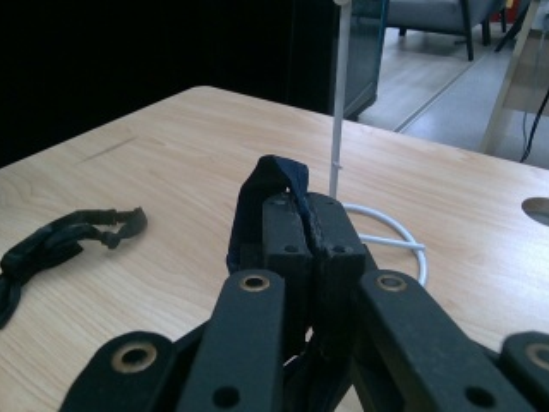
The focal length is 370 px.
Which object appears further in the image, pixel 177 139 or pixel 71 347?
pixel 177 139

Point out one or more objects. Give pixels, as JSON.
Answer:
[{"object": "dark bow tie", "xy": [273, 182]}]

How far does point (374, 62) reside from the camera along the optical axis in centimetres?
188.0

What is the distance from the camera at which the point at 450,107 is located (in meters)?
2.086

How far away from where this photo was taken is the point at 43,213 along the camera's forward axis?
37.3 cm

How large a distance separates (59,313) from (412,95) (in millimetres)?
2325

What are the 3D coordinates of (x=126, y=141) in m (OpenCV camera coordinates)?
(-0.199, -0.086, 0.494)

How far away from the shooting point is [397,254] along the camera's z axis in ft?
1.030

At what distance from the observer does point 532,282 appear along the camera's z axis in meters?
0.286

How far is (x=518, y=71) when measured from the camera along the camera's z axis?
1.227 metres

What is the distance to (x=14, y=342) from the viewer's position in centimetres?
25.6

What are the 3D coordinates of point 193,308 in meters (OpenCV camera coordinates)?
(-0.061, 0.076, 0.276)

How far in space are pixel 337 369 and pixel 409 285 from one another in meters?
0.031

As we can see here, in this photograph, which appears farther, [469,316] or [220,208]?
[220,208]

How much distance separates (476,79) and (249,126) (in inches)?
95.05

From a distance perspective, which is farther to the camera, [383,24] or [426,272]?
[383,24]

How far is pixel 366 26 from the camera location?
64.18 inches

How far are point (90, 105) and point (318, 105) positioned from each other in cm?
87.1
